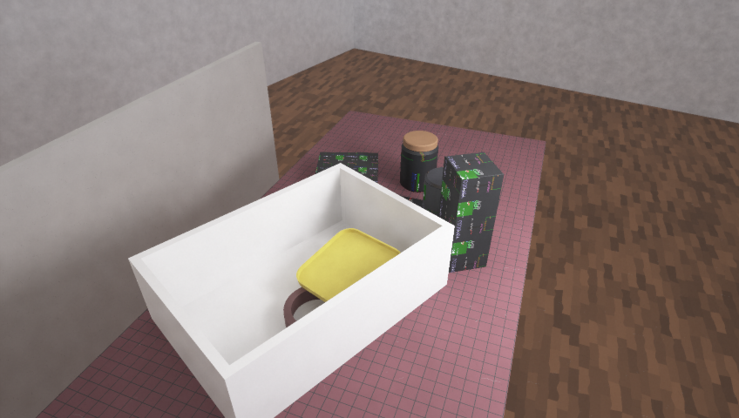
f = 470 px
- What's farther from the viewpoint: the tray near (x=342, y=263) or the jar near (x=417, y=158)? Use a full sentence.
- Between the jar near (x=417, y=158) and the tray near (x=342, y=263), the one that lies farther from the camera is the jar.
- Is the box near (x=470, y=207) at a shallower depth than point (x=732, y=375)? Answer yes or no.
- Yes.
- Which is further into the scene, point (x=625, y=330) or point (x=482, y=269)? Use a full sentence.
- From the camera's viewpoint, the farther of point (x=625, y=330) and point (x=482, y=269) is point (x=625, y=330).
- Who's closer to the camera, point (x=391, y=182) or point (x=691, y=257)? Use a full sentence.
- Between point (x=391, y=182) and point (x=691, y=257), the one more in the foreground is point (x=391, y=182).
